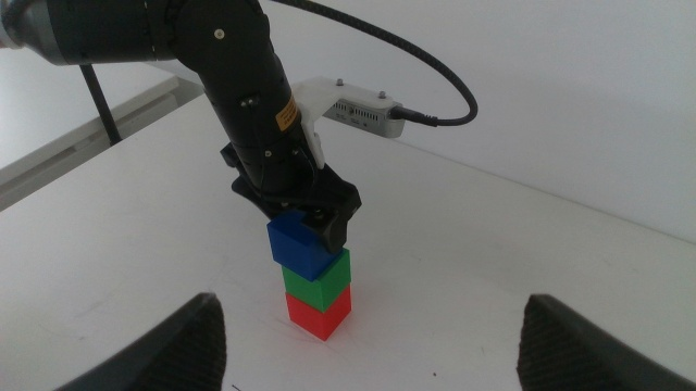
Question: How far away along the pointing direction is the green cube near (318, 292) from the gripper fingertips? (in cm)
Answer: 31.6 cm

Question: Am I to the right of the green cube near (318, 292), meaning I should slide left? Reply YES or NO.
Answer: YES

